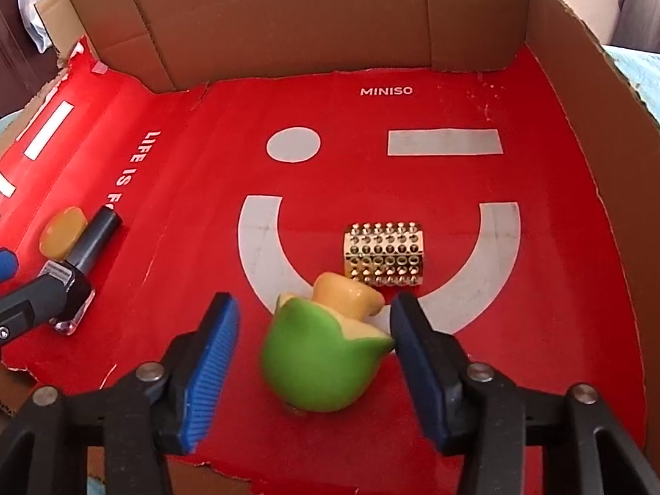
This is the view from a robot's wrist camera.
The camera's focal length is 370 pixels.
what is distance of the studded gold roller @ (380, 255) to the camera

approximately 13.5 centimetres

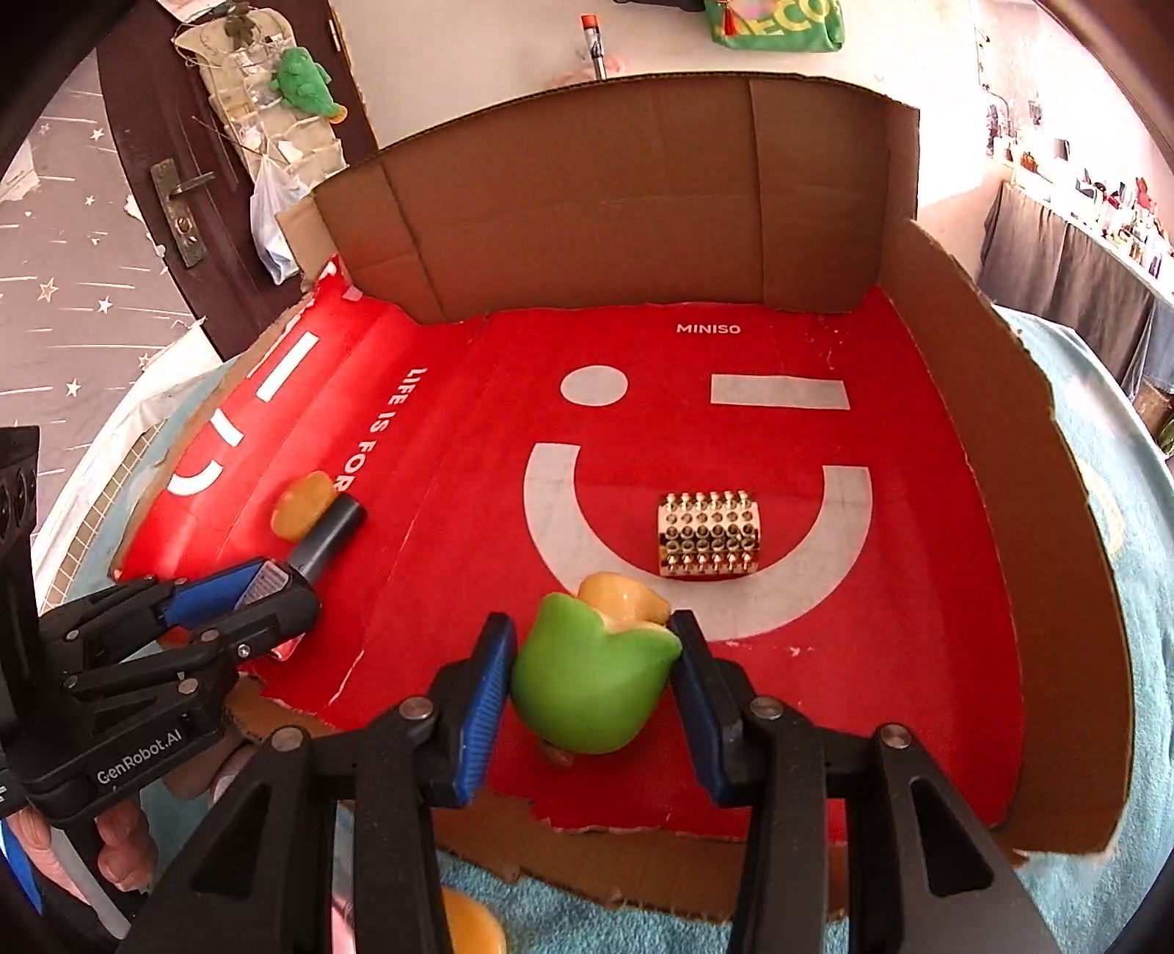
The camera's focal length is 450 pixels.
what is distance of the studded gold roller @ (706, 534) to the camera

approximately 12.6 centimetres

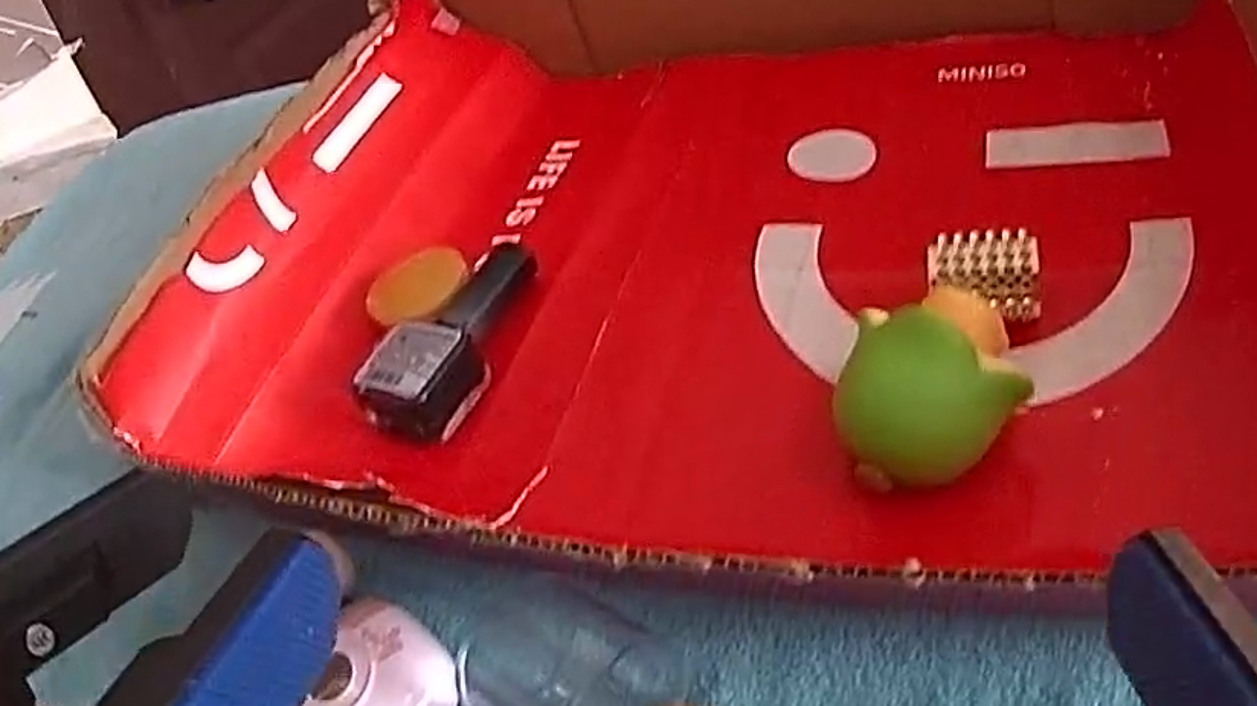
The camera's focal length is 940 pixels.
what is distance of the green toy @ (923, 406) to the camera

approximately 20.5 centimetres

